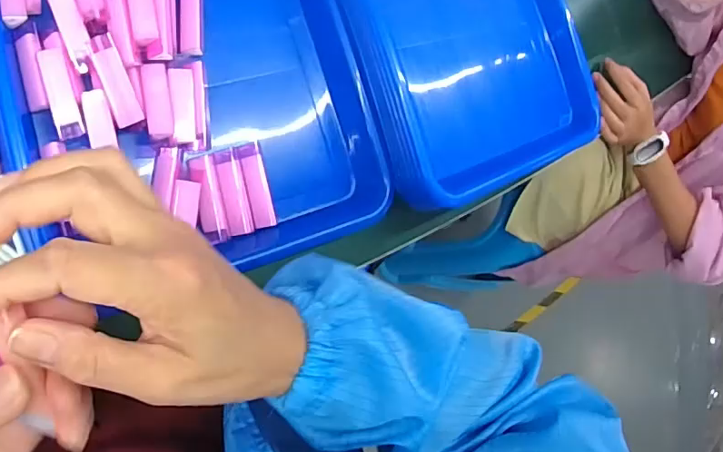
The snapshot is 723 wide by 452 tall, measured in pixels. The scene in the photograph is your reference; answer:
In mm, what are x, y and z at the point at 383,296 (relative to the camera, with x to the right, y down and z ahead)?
(13, 37, 293)

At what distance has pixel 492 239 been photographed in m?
1.045

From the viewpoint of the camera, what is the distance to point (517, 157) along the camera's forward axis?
1.558 ft

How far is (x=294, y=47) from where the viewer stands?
1.308ft

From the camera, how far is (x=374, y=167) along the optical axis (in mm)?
410

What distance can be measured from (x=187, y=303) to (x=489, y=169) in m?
0.316

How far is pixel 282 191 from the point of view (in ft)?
1.276

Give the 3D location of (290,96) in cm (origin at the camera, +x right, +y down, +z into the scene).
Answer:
(-5.1, -9.5, 39.8)

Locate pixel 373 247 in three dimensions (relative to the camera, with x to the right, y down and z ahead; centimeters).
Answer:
(0.9, 1.6, 42.8)

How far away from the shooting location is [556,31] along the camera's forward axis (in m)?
0.514

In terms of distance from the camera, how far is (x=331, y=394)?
24.7 centimetres

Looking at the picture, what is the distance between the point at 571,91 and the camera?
52.2 centimetres

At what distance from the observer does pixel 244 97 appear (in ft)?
1.248
